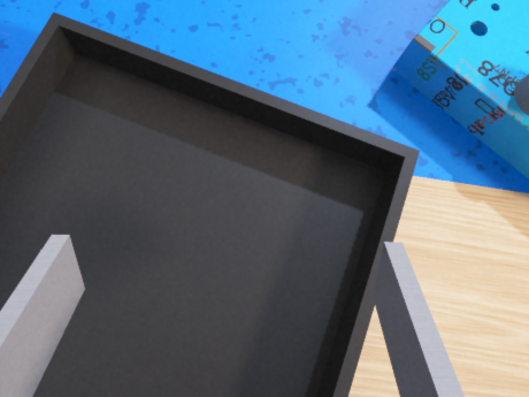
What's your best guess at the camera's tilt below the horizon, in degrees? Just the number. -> 77
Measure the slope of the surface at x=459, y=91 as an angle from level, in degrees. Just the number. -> 90
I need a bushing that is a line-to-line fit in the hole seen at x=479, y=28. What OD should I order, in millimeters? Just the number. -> 8
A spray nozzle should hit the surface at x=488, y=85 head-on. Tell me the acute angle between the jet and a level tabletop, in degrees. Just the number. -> 90
